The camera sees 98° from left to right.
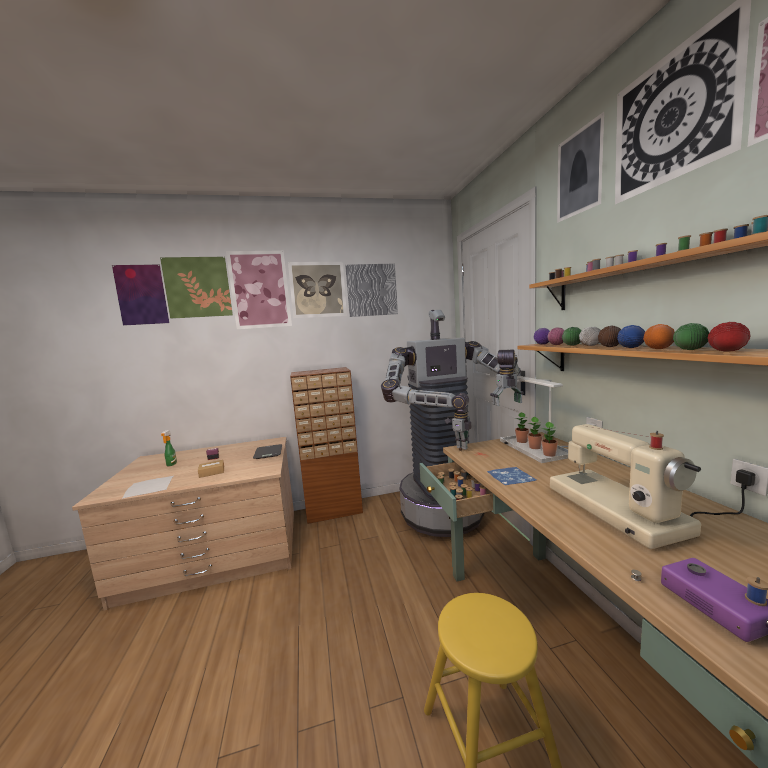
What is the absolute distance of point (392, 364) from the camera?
201.7cm

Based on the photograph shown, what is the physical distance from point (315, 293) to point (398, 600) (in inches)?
80.05

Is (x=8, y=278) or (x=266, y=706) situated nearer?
(x=266, y=706)

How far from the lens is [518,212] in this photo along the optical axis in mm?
1889

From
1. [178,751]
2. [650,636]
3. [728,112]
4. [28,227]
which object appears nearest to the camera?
[650,636]

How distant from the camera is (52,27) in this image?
101.3cm

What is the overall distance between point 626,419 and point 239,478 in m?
1.900

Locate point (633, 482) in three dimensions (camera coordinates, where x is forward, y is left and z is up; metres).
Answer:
(0.955, -0.713, -0.281)

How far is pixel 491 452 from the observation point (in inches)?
64.35

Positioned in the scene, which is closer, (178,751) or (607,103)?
(178,751)

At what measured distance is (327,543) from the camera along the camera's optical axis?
7.317 ft

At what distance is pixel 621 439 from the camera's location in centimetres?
101.3

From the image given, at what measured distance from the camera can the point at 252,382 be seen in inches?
97.43

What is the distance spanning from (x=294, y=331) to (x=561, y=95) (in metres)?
1.984

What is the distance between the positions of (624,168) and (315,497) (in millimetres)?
2482

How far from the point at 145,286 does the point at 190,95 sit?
131.3cm

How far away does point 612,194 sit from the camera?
1.327 metres

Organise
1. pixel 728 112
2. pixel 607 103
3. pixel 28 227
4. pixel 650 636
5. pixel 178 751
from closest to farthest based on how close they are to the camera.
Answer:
pixel 650 636 → pixel 728 112 → pixel 178 751 → pixel 607 103 → pixel 28 227

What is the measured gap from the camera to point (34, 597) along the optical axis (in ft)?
6.319

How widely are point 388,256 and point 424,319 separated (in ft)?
1.849

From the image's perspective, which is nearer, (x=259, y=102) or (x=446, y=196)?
(x=259, y=102)

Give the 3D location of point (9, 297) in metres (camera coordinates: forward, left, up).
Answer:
(2.067, 2.316, 0.535)

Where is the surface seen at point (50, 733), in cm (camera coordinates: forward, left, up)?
(123.1, 122.8, -128.7)
